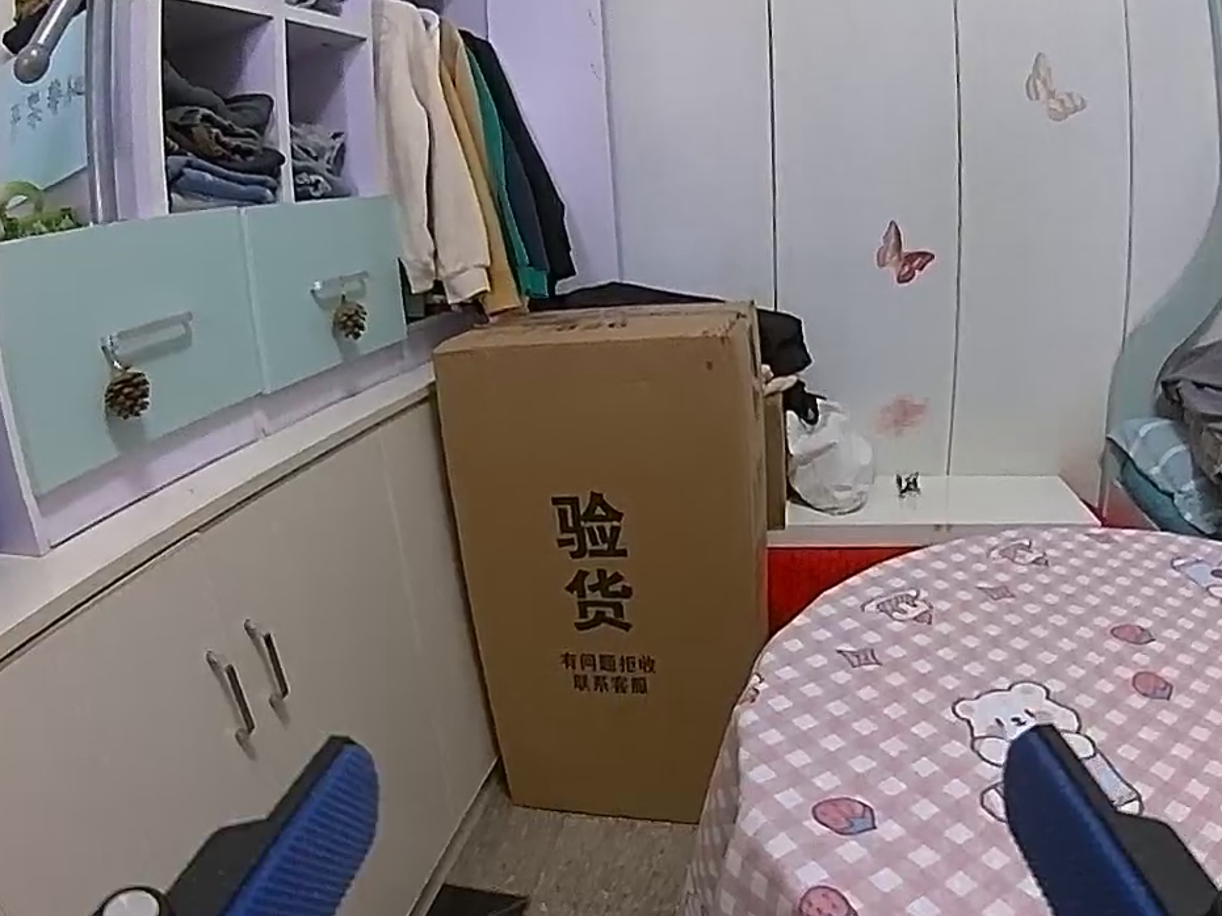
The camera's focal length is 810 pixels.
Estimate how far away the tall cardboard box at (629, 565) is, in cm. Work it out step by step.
Actual span ≈ 46.2 cm
Endpoints: (465, 583), (764, 551)
Apparent span = sqrt((764 - 465)^2 + (583 - 551)^2) = 301 px
Distance = focal length * actual span / apparent span = 810 * 46.2 / 301 = 124.3 cm
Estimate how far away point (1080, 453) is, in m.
1.703
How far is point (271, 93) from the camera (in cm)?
86.8
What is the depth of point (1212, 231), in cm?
144.4
